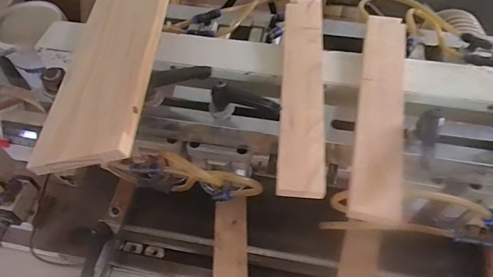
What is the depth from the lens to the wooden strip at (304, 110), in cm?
43.0
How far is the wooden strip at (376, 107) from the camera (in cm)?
40.6
